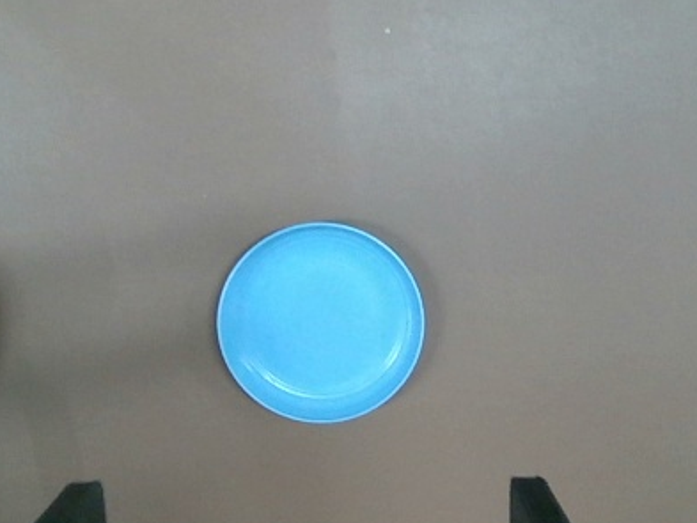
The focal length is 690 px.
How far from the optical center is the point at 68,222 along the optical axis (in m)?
0.67

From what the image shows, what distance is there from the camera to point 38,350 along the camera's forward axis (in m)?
0.69

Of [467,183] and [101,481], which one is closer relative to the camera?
[467,183]

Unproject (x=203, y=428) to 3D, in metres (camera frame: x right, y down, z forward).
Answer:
(-0.148, 0.170, 0.705)

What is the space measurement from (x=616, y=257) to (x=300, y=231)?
1.015 feet

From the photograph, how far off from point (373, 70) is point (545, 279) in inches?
10.33

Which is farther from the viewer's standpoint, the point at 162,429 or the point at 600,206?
the point at 162,429

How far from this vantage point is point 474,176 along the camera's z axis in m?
0.65

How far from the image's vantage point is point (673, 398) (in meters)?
0.70

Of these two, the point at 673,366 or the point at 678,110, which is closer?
the point at 678,110

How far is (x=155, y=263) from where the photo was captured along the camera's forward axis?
2.206 ft

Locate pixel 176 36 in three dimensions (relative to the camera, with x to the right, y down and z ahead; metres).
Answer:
(-0.160, -0.209, 0.631)

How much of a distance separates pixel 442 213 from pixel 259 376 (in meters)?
0.24

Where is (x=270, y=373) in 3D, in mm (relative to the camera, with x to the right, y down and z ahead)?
(-77, 110, 684)

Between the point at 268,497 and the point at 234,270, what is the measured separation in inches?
9.77

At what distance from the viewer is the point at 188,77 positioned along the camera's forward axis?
0.64 m

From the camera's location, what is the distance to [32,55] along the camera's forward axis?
63.5cm

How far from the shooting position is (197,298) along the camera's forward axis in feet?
2.23

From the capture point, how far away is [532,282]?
0.67m

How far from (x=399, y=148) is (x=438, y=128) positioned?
41mm

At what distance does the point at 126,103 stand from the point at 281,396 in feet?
1.05
